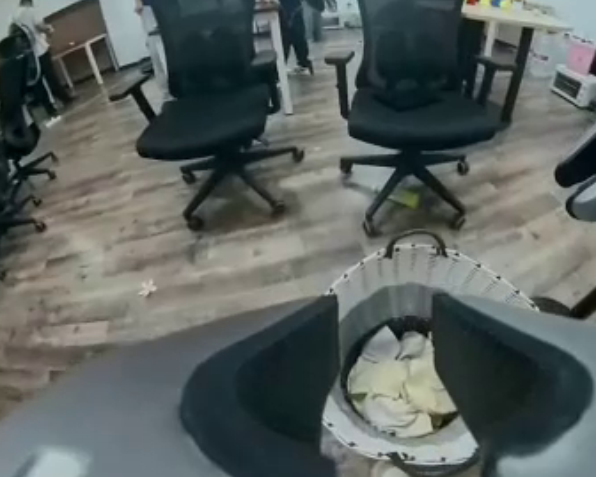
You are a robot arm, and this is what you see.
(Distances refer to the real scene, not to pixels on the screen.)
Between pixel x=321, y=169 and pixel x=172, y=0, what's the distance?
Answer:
It comes to 1060 mm.
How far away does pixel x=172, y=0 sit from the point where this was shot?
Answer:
Roughly 876 mm.
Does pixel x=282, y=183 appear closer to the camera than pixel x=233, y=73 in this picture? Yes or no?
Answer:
No
